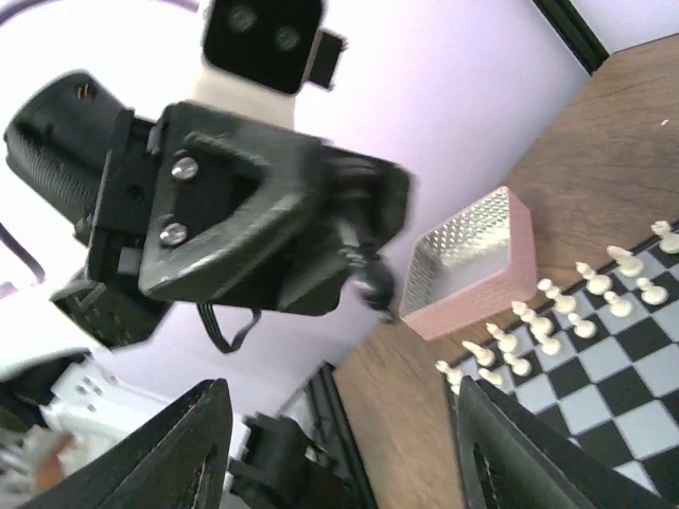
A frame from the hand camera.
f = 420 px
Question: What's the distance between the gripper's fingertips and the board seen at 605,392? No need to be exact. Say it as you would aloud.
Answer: Thirty-one centimetres

